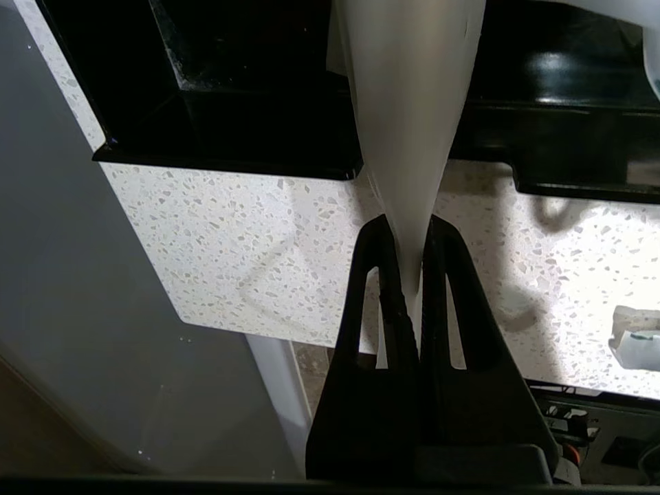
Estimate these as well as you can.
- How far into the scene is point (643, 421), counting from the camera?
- The depth is 0.364 m.
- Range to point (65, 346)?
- Depth: 1.042 m.
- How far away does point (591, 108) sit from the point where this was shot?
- 0.128 m.
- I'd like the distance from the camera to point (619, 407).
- Roughly 0.365 m.
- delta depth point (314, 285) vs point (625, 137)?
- Close to 0.133 m.
